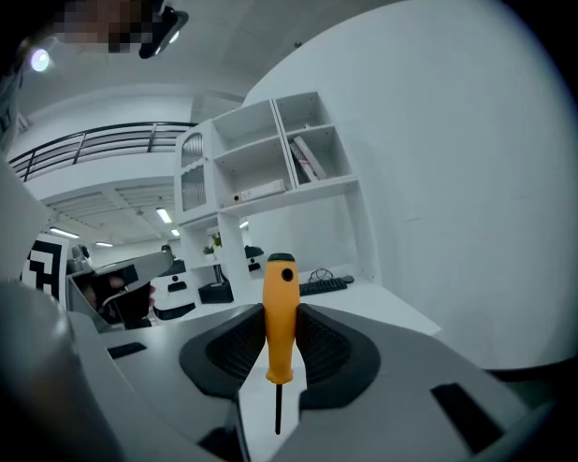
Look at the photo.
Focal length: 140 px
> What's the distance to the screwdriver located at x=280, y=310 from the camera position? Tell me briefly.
About 0.093 meters from the camera.
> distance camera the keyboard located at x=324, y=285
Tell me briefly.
It's about 0.694 meters away.
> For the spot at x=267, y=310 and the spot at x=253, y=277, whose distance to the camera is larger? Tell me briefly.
The spot at x=253, y=277 is the farther one.
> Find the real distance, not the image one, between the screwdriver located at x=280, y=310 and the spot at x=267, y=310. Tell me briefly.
It comes to 0.010 meters.
